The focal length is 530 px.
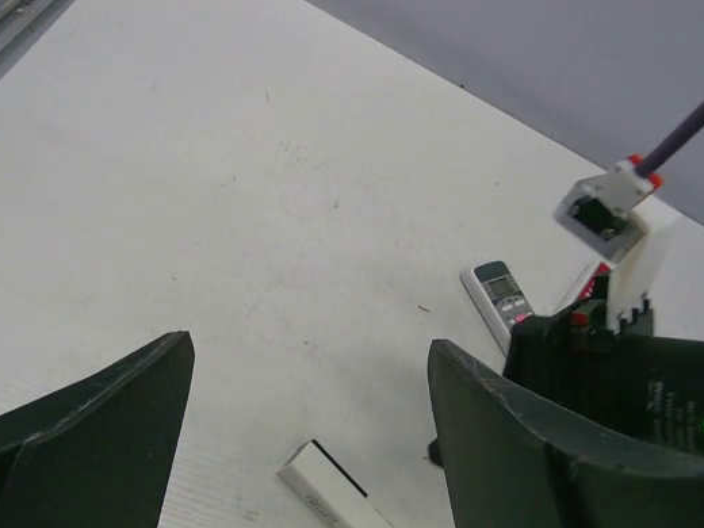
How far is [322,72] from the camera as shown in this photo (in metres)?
0.59

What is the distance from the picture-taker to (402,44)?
2.242ft

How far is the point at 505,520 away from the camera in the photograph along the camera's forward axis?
85 mm

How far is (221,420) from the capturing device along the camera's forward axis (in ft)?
1.14

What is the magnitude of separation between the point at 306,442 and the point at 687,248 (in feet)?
2.09

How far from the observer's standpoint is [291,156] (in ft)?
1.64

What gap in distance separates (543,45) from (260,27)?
348 mm

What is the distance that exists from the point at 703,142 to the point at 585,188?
2.022 feet

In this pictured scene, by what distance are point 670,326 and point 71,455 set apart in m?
0.69

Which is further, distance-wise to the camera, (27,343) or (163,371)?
(27,343)

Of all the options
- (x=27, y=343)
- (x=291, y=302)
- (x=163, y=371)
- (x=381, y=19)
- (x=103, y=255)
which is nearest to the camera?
(x=163, y=371)

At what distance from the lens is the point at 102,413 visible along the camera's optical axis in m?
0.09

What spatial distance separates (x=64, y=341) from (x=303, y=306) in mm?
174

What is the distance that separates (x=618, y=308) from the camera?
0.843 feet

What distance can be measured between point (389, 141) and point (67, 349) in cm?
38.0

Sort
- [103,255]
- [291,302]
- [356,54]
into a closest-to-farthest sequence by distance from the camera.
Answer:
[103,255] < [291,302] < [356,54]

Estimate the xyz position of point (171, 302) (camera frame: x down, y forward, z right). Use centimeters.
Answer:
(2.8, 37.3, -12.9)

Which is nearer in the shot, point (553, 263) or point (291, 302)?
point (291, 302)

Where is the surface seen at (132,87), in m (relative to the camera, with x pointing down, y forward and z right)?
(-0.153, 0.458, -0.191)

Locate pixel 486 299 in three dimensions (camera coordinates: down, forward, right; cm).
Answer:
(3.4, 49.6, 12.4)

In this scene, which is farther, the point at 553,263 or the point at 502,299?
the point at 553,263

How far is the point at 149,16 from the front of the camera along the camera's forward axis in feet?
1.68

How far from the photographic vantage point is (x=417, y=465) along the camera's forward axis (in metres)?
0.40
